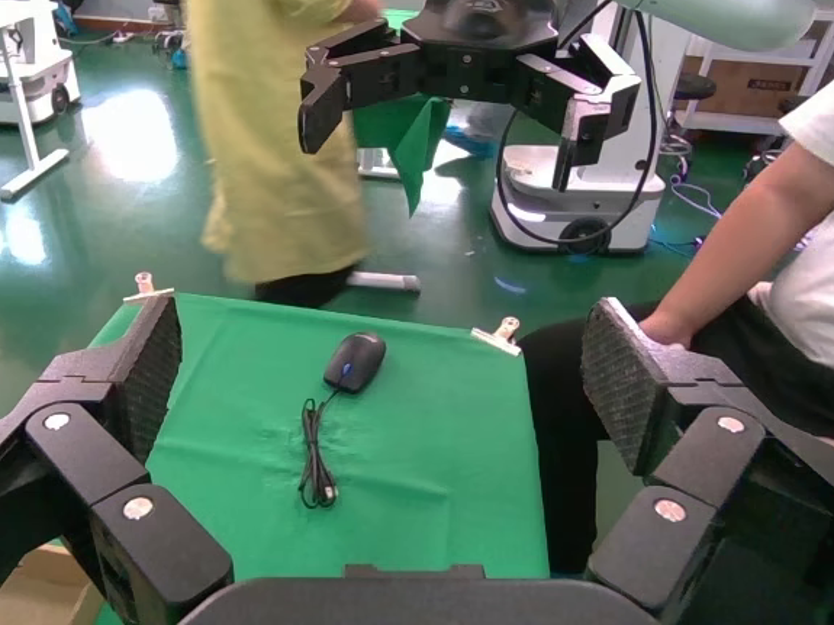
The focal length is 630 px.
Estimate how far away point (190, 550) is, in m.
0.079
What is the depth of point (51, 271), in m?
2.140
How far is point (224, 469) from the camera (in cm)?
68.0
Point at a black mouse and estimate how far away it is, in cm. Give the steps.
Pixel: (354, 360)
Endpoints: (340, 392), (370, 332)
Size in the image = √((370 − 340)² + (392 − 332)²) = 67 px
Actual size ≈ 8.8 cm
Distance = focal length × actual size ÷ size in the image = 630 × 8.8 ÷ 67 = 82.7 cm
